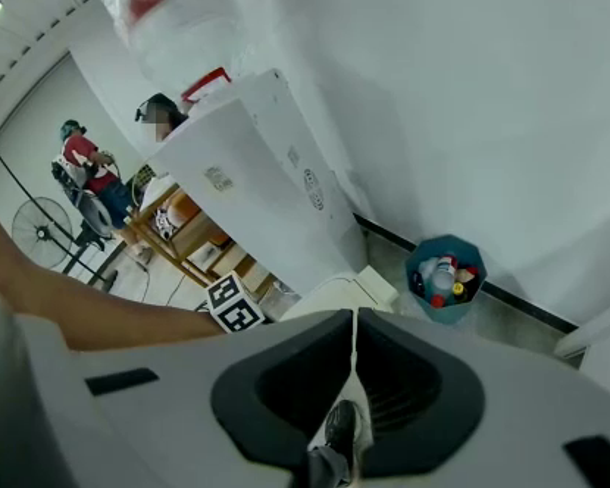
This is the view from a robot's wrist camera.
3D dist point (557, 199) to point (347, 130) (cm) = 56.3
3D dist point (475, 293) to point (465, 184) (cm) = 30.5
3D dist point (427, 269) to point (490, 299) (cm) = 28.7
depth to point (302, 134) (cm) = 61.1
